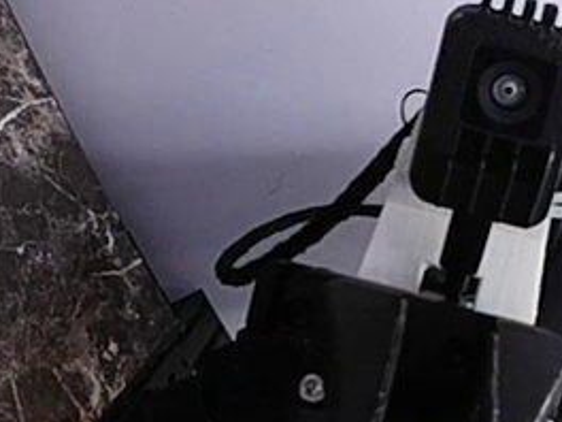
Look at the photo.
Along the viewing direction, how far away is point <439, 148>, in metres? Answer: Point <439, 148> sits about 0.17 meters away.
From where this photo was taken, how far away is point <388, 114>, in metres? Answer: I'd say 0.67 meters.
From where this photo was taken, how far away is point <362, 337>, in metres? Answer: I'd estimate 0.15 meters.
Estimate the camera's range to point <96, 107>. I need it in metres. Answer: Looks like 0.72 meters.
